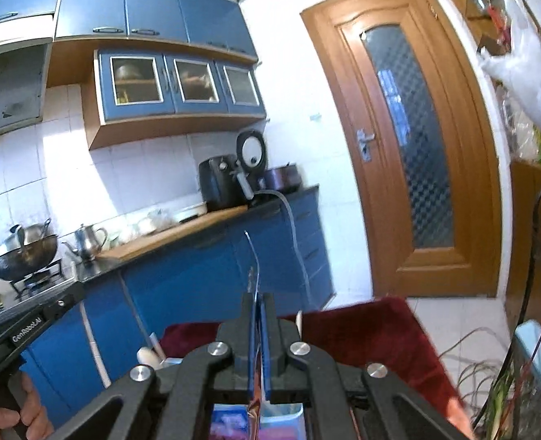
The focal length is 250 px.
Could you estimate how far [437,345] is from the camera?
2.942 ft

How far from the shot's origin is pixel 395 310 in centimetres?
43.5

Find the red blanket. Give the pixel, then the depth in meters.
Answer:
(368, 345), 0.366 meters

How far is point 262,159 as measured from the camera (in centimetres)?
166.9

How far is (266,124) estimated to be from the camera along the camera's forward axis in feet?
5.413

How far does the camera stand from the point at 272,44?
4.643 feet

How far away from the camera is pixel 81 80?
2.922ft

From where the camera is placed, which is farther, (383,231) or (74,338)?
(383,231)

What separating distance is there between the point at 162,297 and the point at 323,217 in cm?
114.0

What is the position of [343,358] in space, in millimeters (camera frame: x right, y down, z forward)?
(125, 225, 354)

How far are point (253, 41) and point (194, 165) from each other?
1024 millimetres

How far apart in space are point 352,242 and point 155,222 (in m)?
1.156

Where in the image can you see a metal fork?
(252, 433)

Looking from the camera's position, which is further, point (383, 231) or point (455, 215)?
point (383, 231)

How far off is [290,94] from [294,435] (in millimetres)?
1661

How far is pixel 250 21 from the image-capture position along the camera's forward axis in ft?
4.702

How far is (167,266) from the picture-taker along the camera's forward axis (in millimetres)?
775

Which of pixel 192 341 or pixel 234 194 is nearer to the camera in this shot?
pixel 192 341

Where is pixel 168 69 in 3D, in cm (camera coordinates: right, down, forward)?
(-50.1, -77.4, 102.8)
